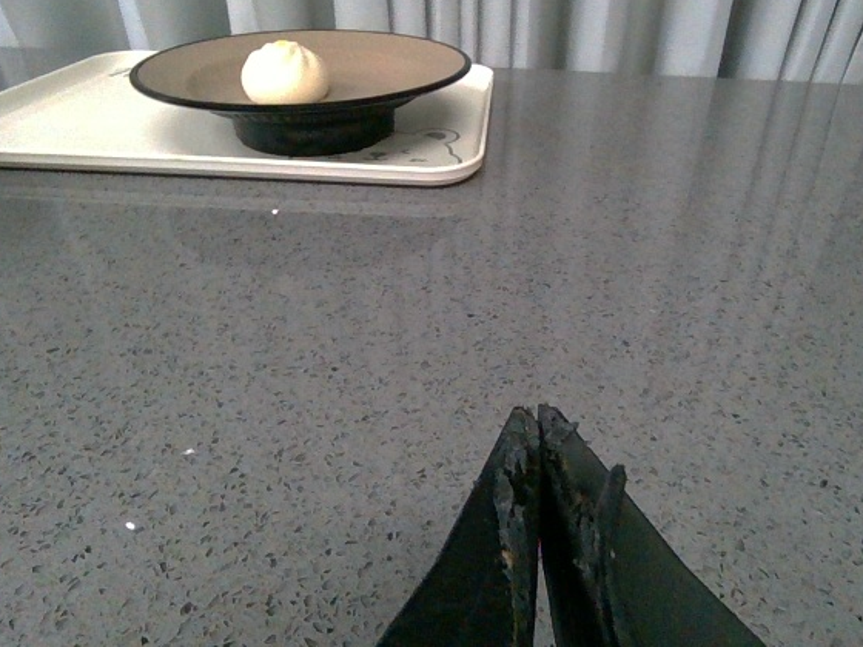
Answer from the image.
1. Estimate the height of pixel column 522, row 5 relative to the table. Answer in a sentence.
It's 6.2 cm up.
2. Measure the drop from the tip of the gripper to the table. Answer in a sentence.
I'd estimate 7.9 cm.
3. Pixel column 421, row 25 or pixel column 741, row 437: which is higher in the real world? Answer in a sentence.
It's pixel column 421, row 25.
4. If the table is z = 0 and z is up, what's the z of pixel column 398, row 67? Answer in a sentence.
It's 3.9 cm up.
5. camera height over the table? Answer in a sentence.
The camera is at 15.1 cm.
